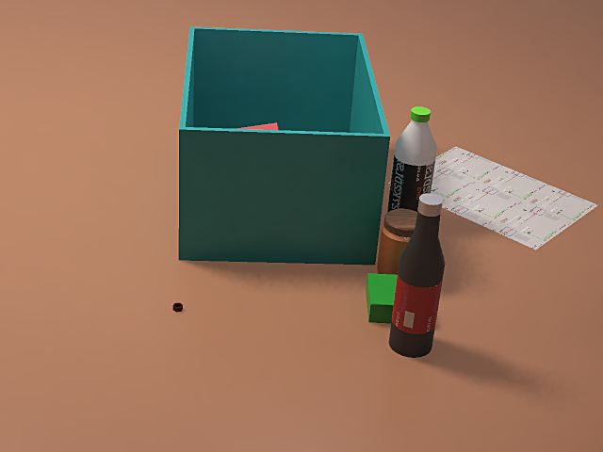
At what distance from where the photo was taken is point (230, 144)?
153.9 centimetres

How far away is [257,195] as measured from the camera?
5.200ft

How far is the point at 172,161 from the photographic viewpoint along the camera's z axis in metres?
1.91

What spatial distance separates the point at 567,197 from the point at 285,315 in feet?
2.05

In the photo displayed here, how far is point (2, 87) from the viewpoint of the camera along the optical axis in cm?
212.6

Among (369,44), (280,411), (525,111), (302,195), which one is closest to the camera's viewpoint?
(280,411)

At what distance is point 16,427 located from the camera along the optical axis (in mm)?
1303

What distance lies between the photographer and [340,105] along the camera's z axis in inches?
76.68

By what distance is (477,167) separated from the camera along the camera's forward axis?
1959 mm

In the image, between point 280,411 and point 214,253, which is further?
point 214,253

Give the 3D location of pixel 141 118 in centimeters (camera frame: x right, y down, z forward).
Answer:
(-30.2, -20.4, 204.6)

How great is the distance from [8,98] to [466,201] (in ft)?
2.96

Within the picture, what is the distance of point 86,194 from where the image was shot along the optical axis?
1.79 meters

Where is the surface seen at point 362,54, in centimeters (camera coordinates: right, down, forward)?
(10.2, -28.9, 182.1)

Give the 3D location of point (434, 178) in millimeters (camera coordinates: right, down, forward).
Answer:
(236, -84, 1912)

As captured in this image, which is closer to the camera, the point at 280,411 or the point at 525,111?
the point at 280,411

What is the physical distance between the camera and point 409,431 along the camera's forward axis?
133.9cm

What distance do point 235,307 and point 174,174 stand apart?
402mm

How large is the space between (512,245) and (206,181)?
1.680 feet

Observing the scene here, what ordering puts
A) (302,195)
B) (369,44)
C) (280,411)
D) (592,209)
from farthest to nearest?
(369,44)
(592,209)
(302,195)
(280,411)

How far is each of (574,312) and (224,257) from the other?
20.64 inches

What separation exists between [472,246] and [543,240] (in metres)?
0.12

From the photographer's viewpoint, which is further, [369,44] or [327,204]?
[369,44]
